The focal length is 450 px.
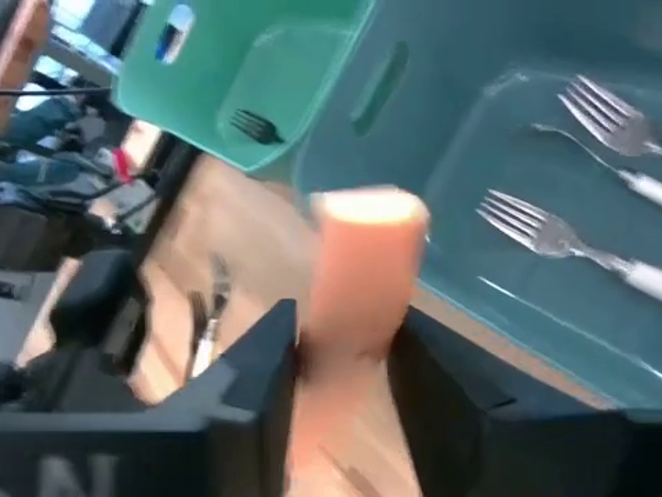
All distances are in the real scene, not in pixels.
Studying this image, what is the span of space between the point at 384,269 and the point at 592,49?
10.54 inches

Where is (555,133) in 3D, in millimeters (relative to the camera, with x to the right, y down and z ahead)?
(141, -73, 290)

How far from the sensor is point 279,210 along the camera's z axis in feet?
1.381

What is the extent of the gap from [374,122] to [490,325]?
0.455 feet

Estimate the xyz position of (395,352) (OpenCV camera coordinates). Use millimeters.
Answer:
(13, 22, 97)

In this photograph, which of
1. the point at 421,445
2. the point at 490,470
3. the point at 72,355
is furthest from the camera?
the point at 72,355

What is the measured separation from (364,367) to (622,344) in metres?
0.209

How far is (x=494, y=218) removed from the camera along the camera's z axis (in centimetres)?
28.8

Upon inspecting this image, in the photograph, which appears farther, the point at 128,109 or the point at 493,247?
the point at 128,109

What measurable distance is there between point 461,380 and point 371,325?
0.080 ft

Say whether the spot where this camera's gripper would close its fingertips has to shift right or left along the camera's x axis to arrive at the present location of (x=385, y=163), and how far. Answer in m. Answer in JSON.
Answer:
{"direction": "right", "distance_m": 0.030}

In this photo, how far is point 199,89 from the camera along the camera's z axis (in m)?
0.470

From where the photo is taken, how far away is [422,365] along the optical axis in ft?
0.273

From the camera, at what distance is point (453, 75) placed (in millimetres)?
299

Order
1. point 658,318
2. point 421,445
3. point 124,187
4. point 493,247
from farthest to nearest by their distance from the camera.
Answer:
1. point 124,187
2. point 493,247
3. point 658,318
4. point 421,445

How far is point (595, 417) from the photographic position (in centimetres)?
4.6

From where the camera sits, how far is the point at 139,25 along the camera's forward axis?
42.6cm

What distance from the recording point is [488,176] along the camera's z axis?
0.309 m

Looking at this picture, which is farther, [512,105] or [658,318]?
[512,105]

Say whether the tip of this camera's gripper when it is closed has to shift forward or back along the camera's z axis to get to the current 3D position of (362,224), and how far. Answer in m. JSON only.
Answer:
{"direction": "back", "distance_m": 0.030}

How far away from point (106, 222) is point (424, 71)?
404mm

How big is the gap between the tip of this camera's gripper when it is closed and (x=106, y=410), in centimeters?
9.7

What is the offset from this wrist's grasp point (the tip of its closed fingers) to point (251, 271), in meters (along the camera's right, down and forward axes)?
(-0.080, 0.003, 0.313)

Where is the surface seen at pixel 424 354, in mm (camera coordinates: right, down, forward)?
(17, 19, 82)

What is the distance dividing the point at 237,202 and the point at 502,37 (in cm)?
27.9

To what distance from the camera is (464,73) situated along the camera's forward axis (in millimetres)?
302

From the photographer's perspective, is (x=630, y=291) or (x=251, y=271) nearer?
(x=630, y=291)
